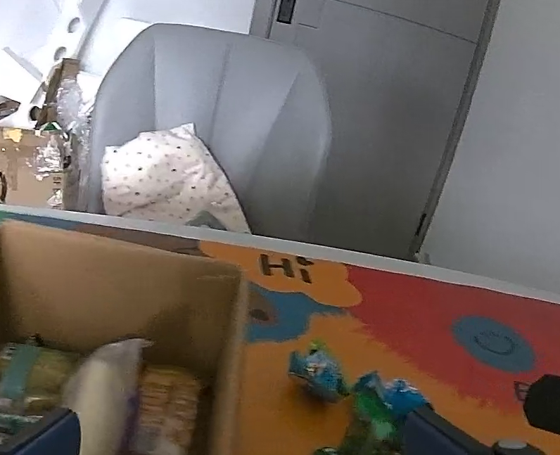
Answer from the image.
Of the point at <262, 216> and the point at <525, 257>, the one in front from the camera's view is the point at <262, 216>.
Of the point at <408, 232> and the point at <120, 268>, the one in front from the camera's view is the point at <120, 268>.
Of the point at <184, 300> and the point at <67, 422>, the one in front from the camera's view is the point at <67, 422>.
